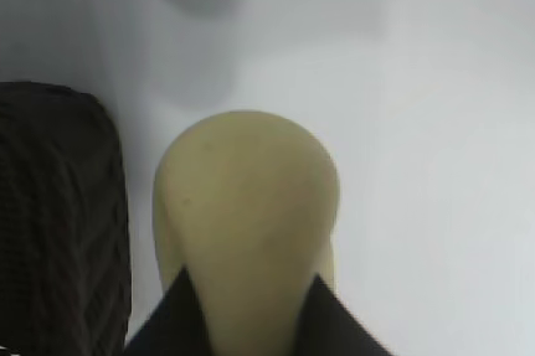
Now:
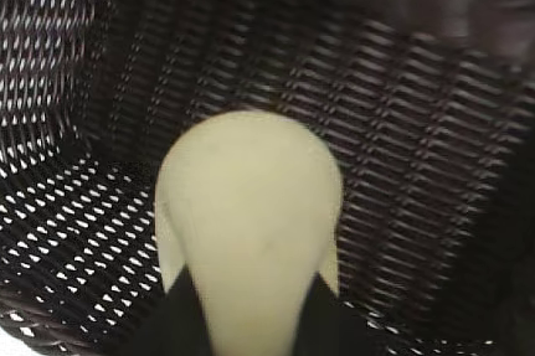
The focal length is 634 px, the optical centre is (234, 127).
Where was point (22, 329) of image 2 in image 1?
out of view
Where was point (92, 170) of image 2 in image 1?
out of view
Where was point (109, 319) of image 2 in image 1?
out of view
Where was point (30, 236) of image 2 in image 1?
out of view
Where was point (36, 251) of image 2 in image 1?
out of view
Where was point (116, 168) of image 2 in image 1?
out of view
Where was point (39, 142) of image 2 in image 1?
out of view
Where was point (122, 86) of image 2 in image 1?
out of view
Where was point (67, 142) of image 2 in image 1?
out of view
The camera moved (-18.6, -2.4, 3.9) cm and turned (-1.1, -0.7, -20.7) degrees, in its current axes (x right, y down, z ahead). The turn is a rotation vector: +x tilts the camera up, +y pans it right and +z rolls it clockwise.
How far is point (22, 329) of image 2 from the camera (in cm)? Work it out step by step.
Match in image 1: out of view, so can't triangulate
Depth by eye ≈ 23.2 cm
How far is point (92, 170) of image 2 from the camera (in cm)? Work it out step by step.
Match in image 1: out of view, so can't triangulate
Depth by eye ≈ 30.3 cm
